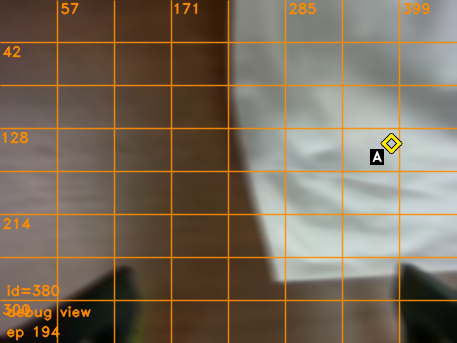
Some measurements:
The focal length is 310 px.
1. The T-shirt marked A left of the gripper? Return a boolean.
false
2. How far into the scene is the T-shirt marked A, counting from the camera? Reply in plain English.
143 mm from the camera.
